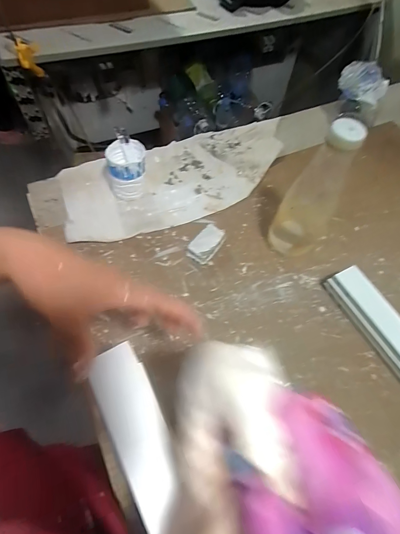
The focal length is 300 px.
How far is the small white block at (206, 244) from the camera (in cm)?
50.4
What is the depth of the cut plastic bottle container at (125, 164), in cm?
53.7
